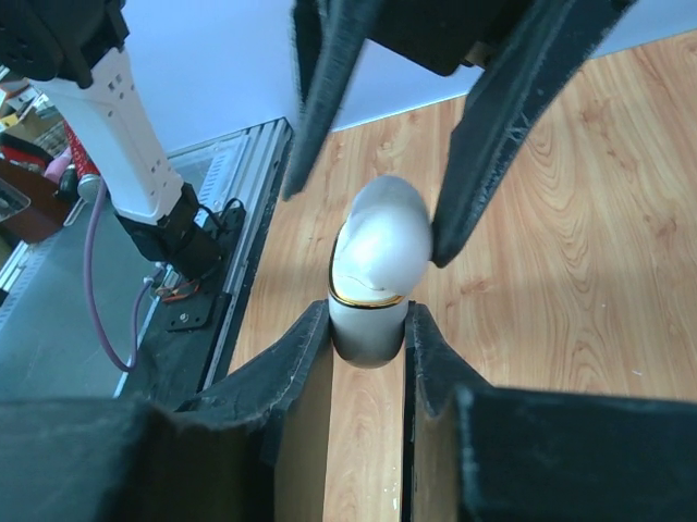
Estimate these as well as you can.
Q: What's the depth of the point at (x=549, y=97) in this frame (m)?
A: ~0.114 m
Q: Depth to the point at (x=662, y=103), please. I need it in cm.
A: ~48.8 cm
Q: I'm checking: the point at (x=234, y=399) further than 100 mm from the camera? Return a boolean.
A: False
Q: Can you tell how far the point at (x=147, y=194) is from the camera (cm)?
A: ~49.7 cm
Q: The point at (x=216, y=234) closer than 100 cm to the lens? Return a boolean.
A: True
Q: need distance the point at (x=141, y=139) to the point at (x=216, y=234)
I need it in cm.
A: ~23.8 cm
